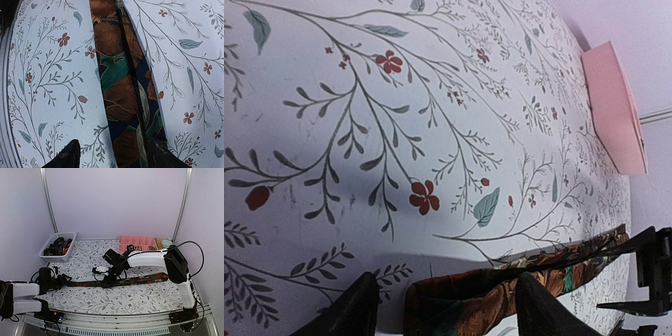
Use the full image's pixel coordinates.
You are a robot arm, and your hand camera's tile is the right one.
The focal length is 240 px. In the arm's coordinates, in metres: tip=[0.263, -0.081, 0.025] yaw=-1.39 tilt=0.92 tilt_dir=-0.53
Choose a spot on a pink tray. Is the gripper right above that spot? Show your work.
Pink tray: pixel (616, 112)
Spot straight below the gripper: (416, 274)
Offset right in the picture ≈ 0.375 m
Offset up in the picture ≈ 0.194 m
Picture right, in the arm's axes = (cos(yaw), sin(yaw)) = (cos(-1.39), sin(-1.39)) = (0.180, -0.984)
Picture up, in the arm's axes = (-sin(yaw), cos(yaw)) = (0.984, 0.180)
Move = offset right × picture right + offset up × picture up = 0.375 × (0.180, -0.984) + 0.194 × (0.984, 0.180) = (0.258, -0.334) m
Goal = tip + move = (0.263, -0.081) + (0.258, -0.334) = (0.521, -0.415) m
Length of the move = √(0.258² + (-0.334)²) = 0.422 m
Lined up (within 0.02 m)? 0.422 ≥ 0.02, so no
